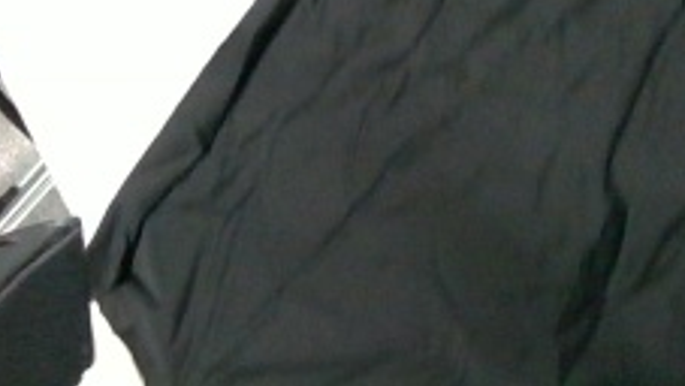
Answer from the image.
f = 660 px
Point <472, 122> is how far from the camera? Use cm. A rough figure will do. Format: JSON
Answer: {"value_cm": 19}
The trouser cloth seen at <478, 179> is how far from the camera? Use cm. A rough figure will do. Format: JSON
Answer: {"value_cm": 18}
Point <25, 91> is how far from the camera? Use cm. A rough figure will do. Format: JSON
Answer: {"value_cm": 30}
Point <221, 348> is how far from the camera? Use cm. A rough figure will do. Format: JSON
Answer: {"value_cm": 20}
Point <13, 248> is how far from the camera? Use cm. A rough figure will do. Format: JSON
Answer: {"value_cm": 8}
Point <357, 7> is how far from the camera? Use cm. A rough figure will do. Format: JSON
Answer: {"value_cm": 22}
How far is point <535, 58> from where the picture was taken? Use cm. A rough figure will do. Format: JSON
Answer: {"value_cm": 18}
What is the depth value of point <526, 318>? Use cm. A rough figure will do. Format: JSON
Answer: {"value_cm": 16}
